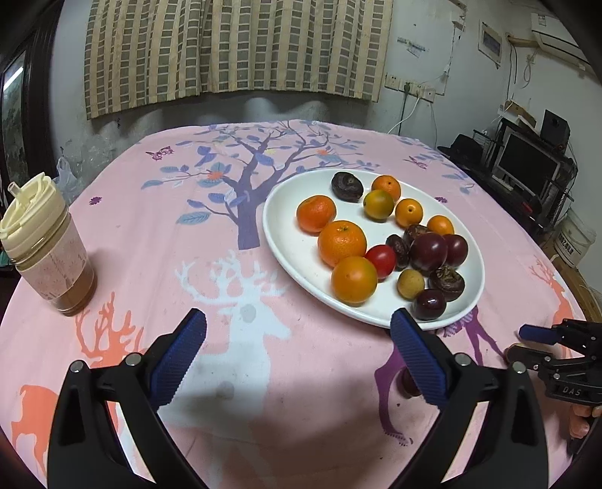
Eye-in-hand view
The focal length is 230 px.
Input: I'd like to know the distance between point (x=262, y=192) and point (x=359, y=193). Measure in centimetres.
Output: Taking depth into account, point (x=262, y=192) and point (x=359, y=193) are 13.3 centimetres apart.
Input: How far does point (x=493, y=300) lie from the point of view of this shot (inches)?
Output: Point (x=493, y=300) lies at roughly 7.9 inches from the camera.
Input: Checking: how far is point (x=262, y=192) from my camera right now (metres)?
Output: Point (x=262, y=192) sits 0.314 metres from the camera.
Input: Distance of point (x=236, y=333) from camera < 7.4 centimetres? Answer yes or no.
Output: No
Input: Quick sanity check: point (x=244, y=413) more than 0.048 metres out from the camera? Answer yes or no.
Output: Yes
